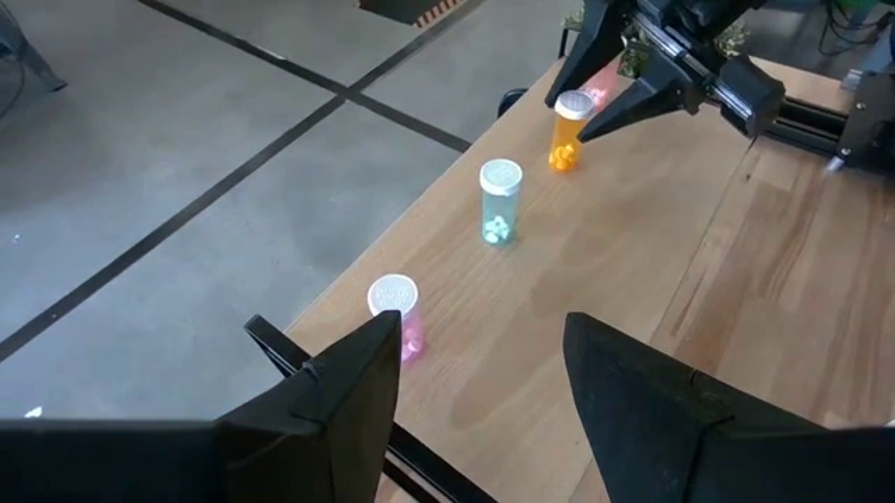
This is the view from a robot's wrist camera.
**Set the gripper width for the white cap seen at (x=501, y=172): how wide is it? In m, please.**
About 0.026 m.

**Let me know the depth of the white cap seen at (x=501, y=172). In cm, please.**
It's 28.8 cm away.

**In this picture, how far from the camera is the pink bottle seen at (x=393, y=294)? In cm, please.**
The camera is 23.6 cm from the pink bottle seen at (x=393, y=294).

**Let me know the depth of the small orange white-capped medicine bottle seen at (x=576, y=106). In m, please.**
0.327 m, roughly.

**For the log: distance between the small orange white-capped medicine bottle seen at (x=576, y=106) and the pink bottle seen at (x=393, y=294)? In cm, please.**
Estimated: 19.9 cm.

